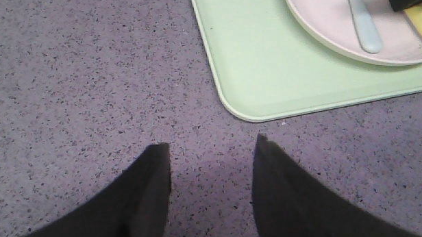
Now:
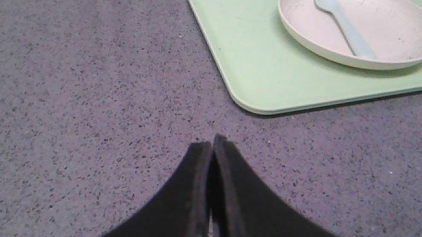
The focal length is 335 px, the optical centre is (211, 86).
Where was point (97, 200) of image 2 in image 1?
hidden
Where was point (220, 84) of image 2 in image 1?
[208, 77]
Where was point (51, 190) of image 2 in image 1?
[28, 210]
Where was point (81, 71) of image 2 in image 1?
[55, 57]
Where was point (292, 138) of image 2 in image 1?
hidden
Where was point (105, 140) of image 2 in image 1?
[83, 150]
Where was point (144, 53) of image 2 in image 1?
[125, 32]
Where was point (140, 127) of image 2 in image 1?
[120, 133]
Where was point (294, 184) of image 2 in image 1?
hidden
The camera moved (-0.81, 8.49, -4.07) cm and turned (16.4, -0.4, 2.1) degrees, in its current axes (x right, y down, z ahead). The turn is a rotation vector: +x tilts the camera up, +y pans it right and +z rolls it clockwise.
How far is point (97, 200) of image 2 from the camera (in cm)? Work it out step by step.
Same point in image 1: hidden, so can't triangulate
Estimated depth ~ 24.9 cm
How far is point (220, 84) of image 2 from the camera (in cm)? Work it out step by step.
Same point in image 1: (208, 77)
Lens distortion: small
Without the rotation = (208, 77) rotated by (-16.4, 0.4, -2.1) degrees = (212, 175)
Disparity in y = 175 - 84 = 91 px
Pixels from centre = 175 - 86 = 89 px
Depth = (focal length * move down - pixels from centre * move ahead) / disparity = (335 * 8.49 - 89 * (-4.07)) / 91 = (2844.15 - (-362.23)) / 91 = 3206.38 / 91 = 35.2 cm
